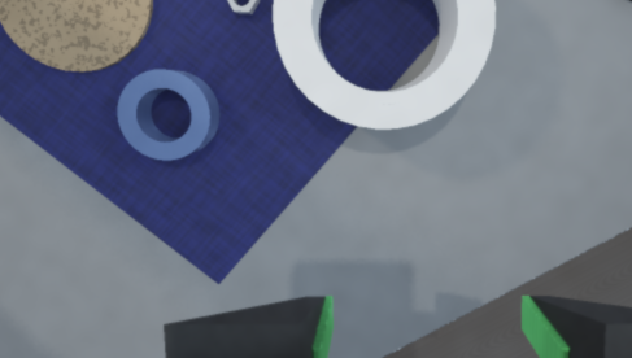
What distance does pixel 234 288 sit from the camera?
12.04 inches

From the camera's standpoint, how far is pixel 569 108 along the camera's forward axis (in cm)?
26.0

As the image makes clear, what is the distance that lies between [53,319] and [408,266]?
0.240 metres

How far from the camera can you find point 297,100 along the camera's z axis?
0.900 feet

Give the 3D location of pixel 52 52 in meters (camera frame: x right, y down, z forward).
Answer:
(-0.157, -0.077, 0.277)

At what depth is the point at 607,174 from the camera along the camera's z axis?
0.876ft

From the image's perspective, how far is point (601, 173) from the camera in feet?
0.877

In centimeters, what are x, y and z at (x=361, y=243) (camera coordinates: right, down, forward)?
(3.2, 4.3, 29.2)

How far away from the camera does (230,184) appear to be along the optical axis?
29.0 centimetres

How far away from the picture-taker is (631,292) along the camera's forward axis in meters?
0.412

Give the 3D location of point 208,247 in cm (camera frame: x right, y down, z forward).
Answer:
(-6.9, 4.4, 30.0)

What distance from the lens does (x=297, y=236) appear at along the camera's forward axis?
294 millimetres

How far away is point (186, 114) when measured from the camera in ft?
0.926
